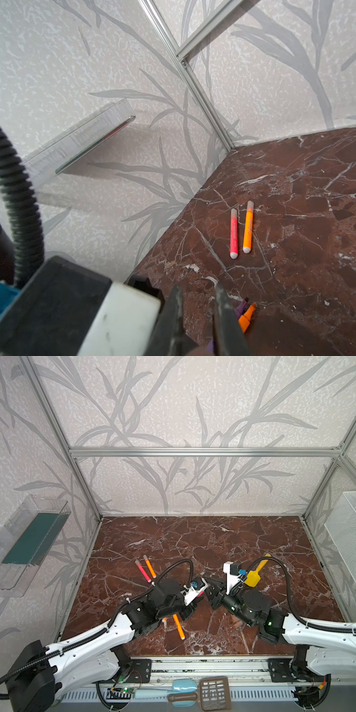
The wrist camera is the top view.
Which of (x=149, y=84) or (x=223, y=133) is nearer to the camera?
(x=149, y=84)

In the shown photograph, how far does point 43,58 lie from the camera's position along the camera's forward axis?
0.572 meters

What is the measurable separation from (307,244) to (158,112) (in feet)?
1.956

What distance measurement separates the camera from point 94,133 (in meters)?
0.543

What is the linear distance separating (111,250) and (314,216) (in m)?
0.573

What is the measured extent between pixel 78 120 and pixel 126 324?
637 mm

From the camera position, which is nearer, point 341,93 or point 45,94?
point 341,93

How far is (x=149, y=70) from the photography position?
2.338 ft

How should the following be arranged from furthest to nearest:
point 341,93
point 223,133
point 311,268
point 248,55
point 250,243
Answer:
point 223,133 → point 248,55 → point 341,93 → point 250,243 → point 311,268

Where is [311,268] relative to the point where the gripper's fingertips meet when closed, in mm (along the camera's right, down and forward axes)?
(202, 81, 200)

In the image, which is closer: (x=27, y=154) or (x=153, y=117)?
(x=27, y=154)

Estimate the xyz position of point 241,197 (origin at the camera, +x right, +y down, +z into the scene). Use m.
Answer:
(0.176, 0.053, 0.539)

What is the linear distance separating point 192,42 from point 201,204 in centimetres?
49.1

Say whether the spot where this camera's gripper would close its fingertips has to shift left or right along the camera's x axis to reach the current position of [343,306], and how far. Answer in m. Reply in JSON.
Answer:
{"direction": "right", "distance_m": 0.205}

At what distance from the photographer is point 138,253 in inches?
27.30

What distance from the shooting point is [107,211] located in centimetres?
64.7

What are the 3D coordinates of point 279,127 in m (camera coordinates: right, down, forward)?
(0.347, -0.158, 0.654)

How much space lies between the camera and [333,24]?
408 mm

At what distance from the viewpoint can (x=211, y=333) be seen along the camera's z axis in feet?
0.209

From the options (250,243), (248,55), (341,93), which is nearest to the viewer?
(250,243)

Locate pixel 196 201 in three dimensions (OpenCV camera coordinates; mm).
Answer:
(67, 77, 681)

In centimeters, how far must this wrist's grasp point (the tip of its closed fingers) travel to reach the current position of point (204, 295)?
33.9

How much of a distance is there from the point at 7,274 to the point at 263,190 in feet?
1.624

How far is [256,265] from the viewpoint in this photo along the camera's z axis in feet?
1.178

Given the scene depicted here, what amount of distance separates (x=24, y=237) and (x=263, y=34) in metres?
0.645

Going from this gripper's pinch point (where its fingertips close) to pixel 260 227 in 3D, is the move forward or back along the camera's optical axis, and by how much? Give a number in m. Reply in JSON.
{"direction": "forward", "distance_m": 0.326}

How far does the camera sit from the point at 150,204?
0.713 metres
